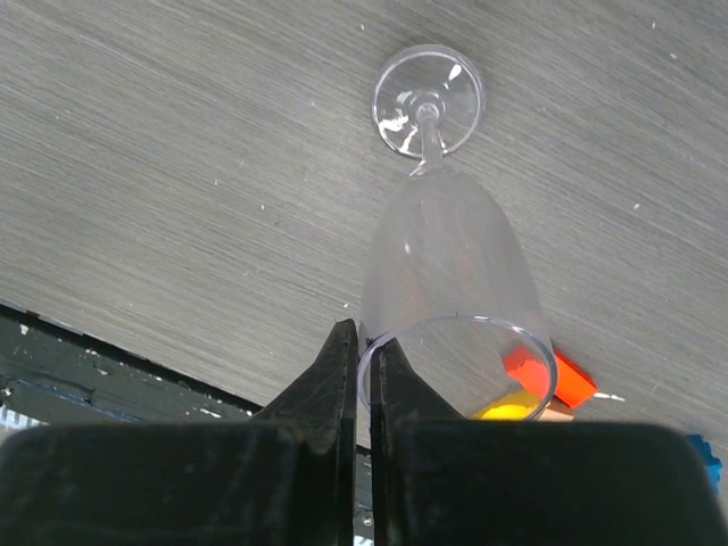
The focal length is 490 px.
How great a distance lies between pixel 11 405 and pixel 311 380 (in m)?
0.47

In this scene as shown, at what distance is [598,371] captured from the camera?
384 millimetres

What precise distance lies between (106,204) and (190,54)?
0.12m

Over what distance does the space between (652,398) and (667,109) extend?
0.764ft

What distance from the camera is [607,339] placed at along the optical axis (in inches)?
14.57

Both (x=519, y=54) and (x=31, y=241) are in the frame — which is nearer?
(x=519, y=54)

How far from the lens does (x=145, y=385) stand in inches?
16.72

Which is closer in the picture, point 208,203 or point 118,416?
point 208,203

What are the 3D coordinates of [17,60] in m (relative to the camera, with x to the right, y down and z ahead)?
(-0.214, -0.131, 0.306)

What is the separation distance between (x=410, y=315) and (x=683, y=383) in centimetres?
37.4

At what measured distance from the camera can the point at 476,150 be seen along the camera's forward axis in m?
0.31

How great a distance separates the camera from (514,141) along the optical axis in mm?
306

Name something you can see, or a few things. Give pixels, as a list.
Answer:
- glass [446,267]

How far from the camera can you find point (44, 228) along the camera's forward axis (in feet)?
1.18

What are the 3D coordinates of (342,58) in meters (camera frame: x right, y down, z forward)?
(-0.012, -0.127, 0.291)

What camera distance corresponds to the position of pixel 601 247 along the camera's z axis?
1.099ft

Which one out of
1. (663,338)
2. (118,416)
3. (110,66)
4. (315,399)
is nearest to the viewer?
(315,399)

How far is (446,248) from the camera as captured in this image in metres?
0.13
